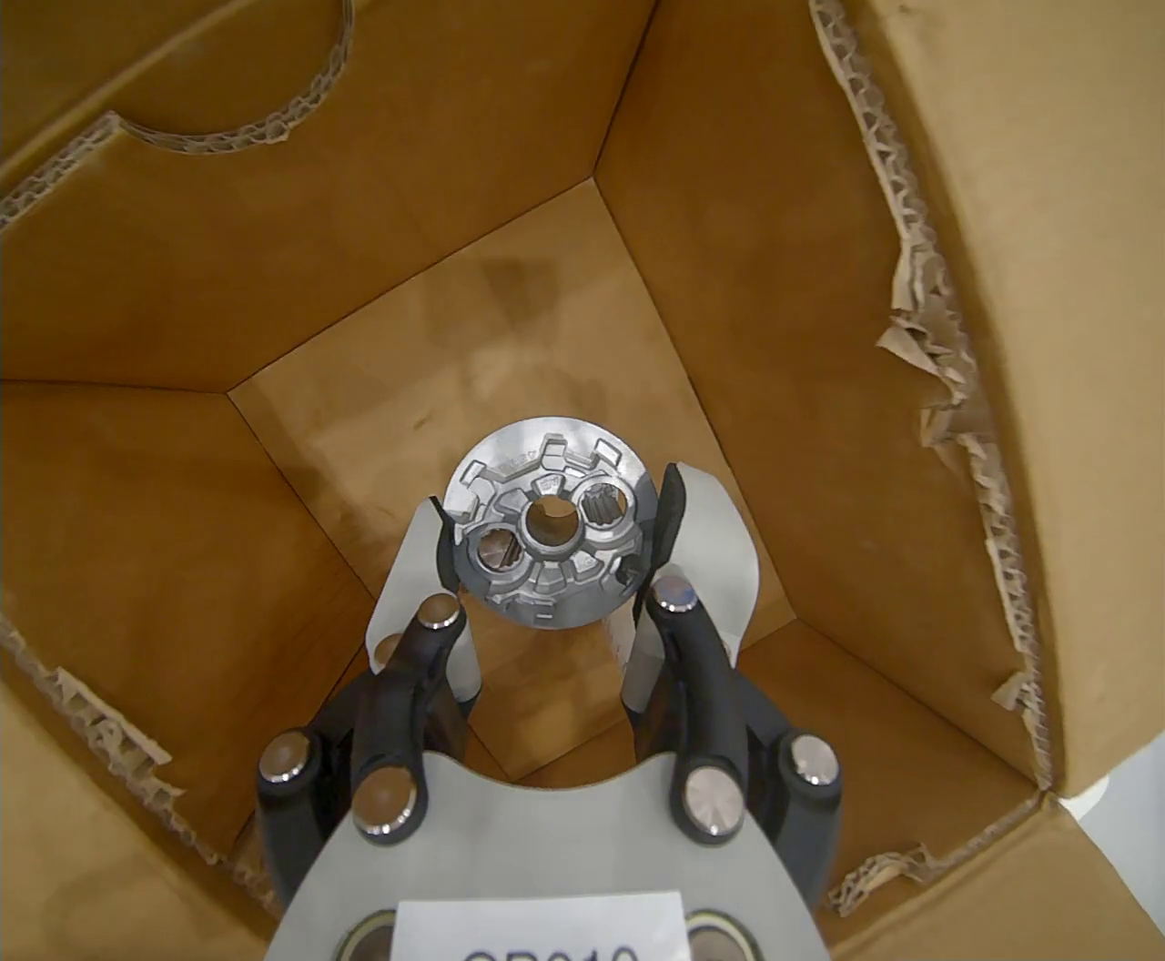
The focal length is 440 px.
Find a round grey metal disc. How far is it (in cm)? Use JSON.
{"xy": [552, 531], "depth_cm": 11.0}
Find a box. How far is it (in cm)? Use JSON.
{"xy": [774, 275], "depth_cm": 14.1}
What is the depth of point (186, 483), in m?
0.17
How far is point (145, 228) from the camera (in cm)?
9.8
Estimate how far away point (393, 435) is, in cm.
23.4
